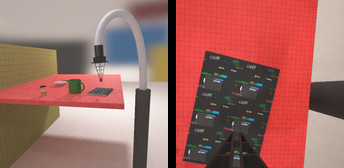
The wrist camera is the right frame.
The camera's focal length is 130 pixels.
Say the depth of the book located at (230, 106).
20.5 cm.
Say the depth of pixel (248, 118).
21.2 cm.
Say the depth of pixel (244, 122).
21.0 cm.
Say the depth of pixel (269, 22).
23.4 cm.
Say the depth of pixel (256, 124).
21.5 cm.
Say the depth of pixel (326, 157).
102.1 cm.
